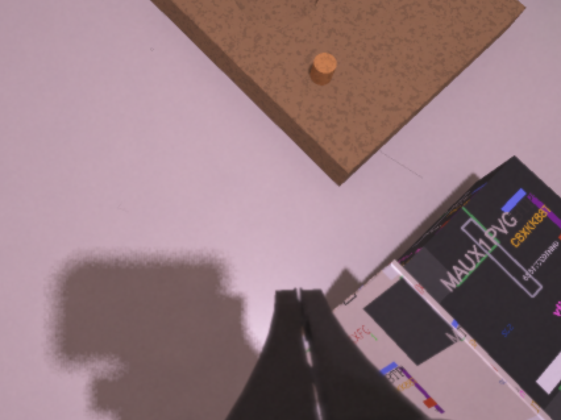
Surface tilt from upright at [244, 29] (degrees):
90 deg
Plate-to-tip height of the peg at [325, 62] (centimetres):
1.2 cm
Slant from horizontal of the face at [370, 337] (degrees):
55 deg
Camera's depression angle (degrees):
74 deg
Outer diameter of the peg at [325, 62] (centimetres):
1.1 cm
